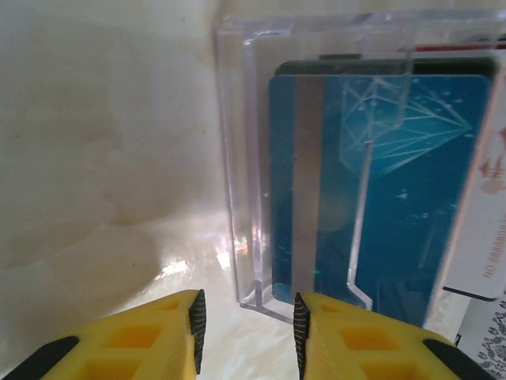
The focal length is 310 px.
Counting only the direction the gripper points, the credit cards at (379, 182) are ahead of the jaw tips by 0.6 cm.
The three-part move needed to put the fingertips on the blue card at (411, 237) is 4.4 cm to the right, 2.4 cm up and 0.2 cm forward.
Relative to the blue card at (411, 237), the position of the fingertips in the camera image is lower.
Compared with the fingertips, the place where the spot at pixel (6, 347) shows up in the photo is lower.
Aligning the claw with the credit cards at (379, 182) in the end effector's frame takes 3.4 cm to the right and 3.8 cm up.
